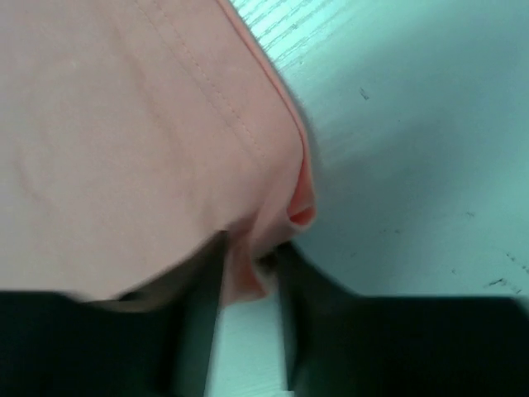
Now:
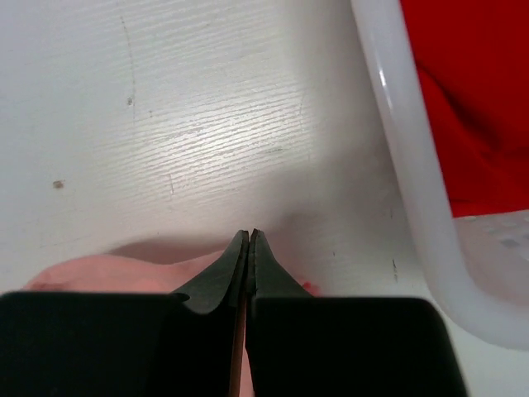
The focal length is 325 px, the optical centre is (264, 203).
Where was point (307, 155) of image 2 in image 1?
out of view
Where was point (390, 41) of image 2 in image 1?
out of view
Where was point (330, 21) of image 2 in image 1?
out of view
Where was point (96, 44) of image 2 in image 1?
out of view
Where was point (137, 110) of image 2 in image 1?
out of view
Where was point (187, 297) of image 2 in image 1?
on the gripper
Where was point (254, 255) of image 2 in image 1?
on the gripper
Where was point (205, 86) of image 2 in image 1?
out of view
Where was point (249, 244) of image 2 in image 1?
on the gripper
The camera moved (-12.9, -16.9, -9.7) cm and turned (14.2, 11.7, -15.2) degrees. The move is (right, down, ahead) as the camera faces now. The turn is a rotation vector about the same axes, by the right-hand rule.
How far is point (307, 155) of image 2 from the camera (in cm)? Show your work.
Same point in image 1: out of view, so can't triangulate
Depth ≈ 20.5 cm
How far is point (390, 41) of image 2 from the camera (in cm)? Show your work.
Same point in image 1: out of view, so can't triangulate
Depth ≈ 10.0 cm
